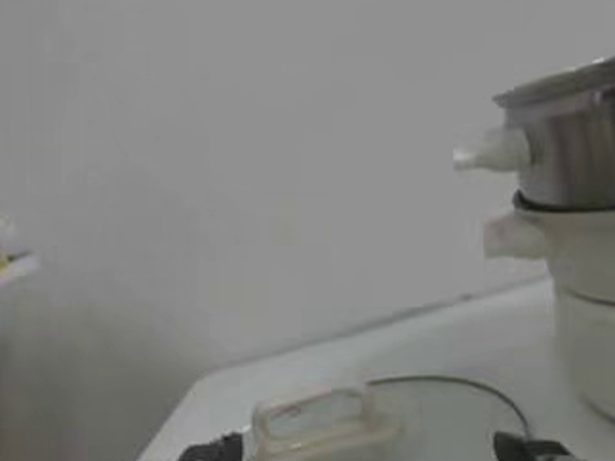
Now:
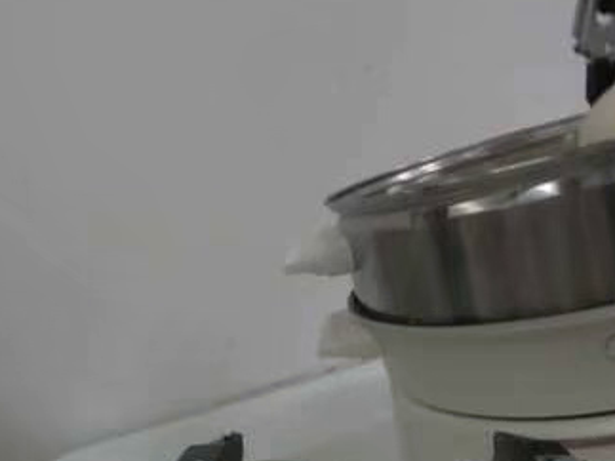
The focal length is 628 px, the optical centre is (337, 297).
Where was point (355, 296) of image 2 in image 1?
[521, 194]
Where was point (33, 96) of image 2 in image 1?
[179, 29]
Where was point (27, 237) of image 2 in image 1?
[174, 167]
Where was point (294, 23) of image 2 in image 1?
out of view
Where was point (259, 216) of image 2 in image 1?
[394, 142]
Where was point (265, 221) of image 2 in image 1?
[400, 148]
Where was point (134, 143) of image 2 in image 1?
[273, 72]
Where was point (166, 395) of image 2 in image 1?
[301, 321]
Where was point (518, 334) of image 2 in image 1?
out of view
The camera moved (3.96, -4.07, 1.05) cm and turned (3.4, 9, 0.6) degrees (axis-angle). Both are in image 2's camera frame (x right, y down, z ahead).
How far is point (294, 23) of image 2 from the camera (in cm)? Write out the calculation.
Same point in image 1: out of view, so can't triangulate
Estimated depth ≈ 66.8 cm
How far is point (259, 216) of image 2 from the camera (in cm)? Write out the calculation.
Same point in image 1: (394, 142)
Lens distortion: small
With the camera's turn undone = (394, 142) rotated by (-3.4, -9, -0.6) degrees = (294, 181)
Shift in x = 294 - 259 = 35 px
Pixels from centre = 294 - 337 = -43 px
Depth = (focal length × move right - pixels from centre × move ahead) / shift = (628 × 3.96 - (-43) × 1.05) / 35 = (2486.88 - (-45.15)) / 35 = 2532.03 / 35 = 72.3 cm
